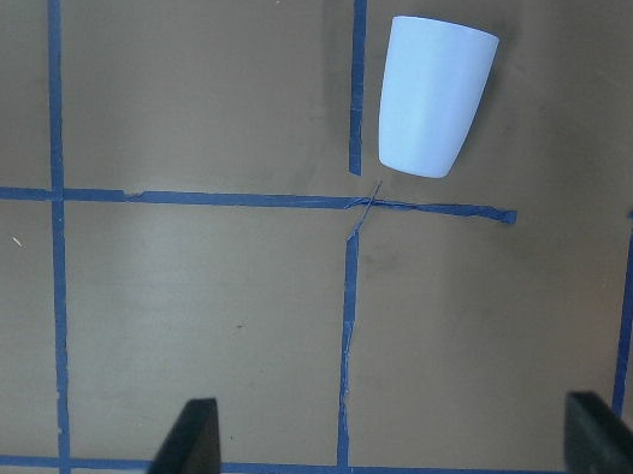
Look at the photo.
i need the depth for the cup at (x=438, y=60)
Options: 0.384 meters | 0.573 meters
0.384 meters
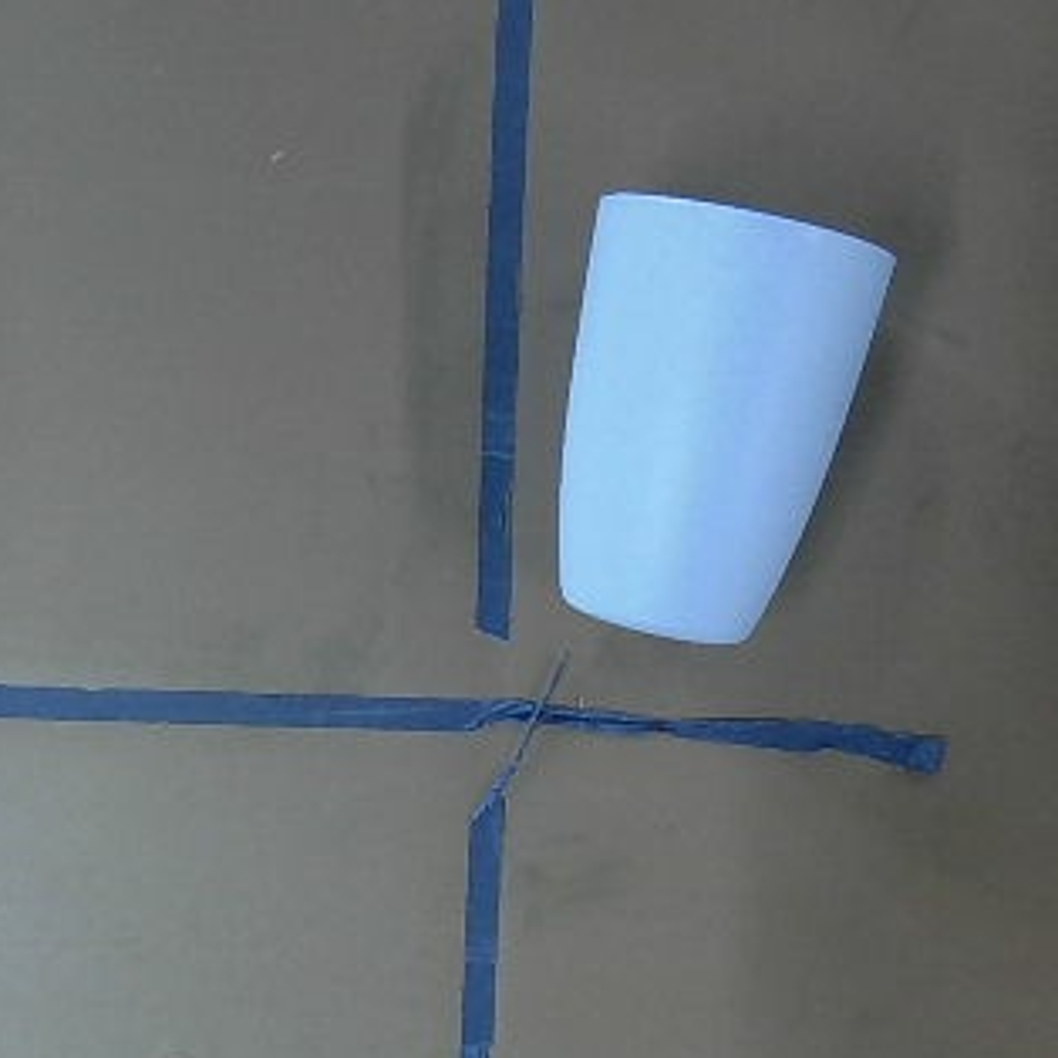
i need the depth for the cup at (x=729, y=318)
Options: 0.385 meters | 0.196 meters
0.385 meters
